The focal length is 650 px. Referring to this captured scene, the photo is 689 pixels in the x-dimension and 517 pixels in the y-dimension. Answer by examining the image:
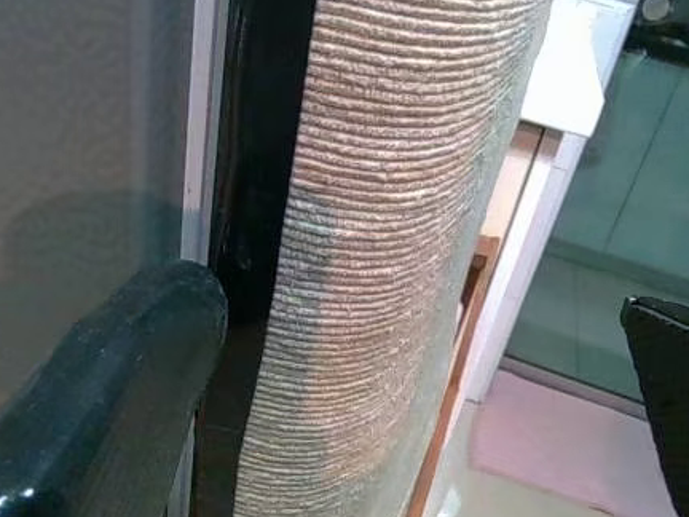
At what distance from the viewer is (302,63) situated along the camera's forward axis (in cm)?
8.2

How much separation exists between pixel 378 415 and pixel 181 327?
2.22 inches

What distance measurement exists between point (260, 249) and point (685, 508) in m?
0.07

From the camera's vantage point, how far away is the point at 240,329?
0.348 ft

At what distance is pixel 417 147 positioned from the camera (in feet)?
0.30

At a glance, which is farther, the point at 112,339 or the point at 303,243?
the point at 303,243

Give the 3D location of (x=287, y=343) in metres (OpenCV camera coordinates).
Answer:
(-0.009, 0.014, 0.109)

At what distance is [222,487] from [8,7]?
93 millimetres

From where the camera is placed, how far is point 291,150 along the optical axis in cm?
8.8

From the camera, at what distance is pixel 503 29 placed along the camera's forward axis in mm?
89

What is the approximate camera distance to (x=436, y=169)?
9.8 cm

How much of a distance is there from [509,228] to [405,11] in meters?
0.61

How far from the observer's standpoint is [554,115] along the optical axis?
0.59 meters

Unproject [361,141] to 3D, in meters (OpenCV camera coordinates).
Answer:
(0.002, -0.016, 0.088)

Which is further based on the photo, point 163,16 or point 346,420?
point 346,420

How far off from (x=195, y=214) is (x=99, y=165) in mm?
17

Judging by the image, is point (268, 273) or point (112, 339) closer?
point (112, 339)

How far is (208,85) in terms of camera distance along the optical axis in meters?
0.09

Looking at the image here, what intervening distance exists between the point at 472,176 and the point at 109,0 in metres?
0.06

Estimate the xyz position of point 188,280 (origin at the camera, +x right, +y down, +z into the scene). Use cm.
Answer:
(-2.2, 0.3, 9.3)

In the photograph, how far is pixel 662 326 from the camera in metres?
0.09
